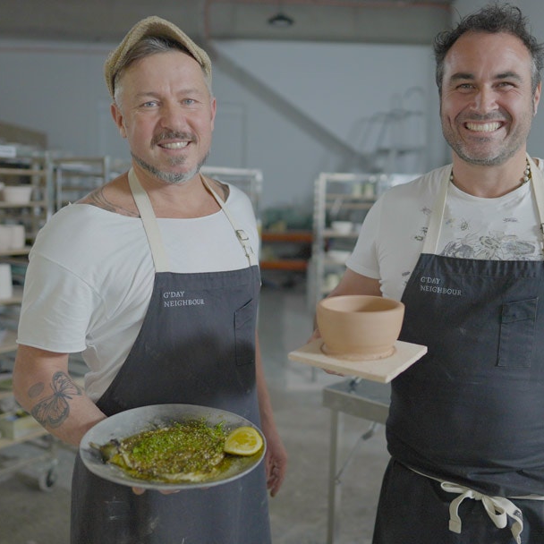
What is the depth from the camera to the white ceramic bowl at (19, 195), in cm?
346.8
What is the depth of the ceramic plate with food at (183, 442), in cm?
123.8
